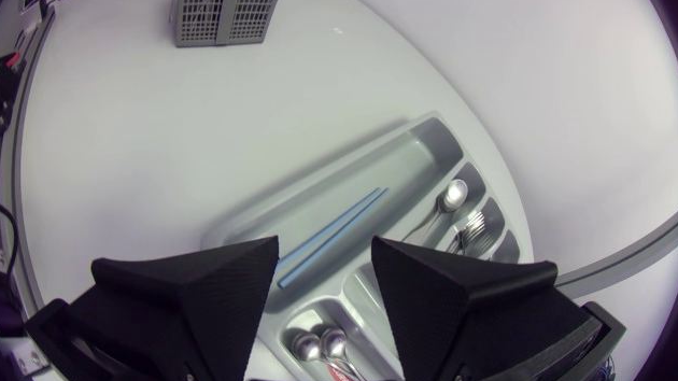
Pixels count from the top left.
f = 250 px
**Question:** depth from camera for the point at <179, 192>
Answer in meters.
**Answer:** about 0.197 m

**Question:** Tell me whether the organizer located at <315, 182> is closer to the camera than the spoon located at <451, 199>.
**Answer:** yes

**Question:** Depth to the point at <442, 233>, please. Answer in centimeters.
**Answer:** about 29.9 cm

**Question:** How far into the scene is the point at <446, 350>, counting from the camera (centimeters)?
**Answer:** about 5.4 cm

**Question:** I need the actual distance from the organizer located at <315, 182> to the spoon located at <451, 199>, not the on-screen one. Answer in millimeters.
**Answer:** about 224 mm

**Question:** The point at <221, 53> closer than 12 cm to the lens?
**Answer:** no

